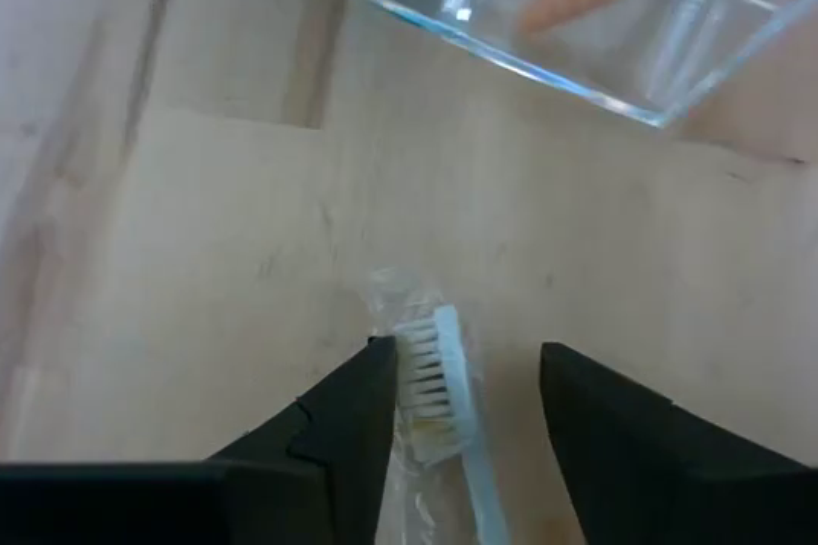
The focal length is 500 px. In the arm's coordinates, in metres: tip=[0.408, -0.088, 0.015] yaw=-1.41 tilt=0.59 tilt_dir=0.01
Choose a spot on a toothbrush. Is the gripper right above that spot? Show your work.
Toothbrush: at (438, 409)
Spot straight below the gripper: (469, 361)
Error right in the image ≈ -0.007 m
Error up in the image ≈ -0.010 m
Image right, in the arm's axes = (cos(yaw), sin(yaw)) = (cos(-1.41), sin(-1.41)) = (0.160, -0.987)
Image up, in the arm's axes = (-sin(yaw), cos(yaw)) = (0.987, 0.160)
Move = error right · image right + error up · image up = -0.007 · (0.160, -0.987) + (-0.010) · (0.987, 0.160) = (-0.011, 0.005) m
Target = tip + move = (0.408, -0.088) + (-0.011, 0.005) = (0.397, -0.083) m
Length of the move = √((-0.011)² + 0.005²) = 0.012 m
Lined up (within 0.02 m)? 0.012 < 0.02, so yes
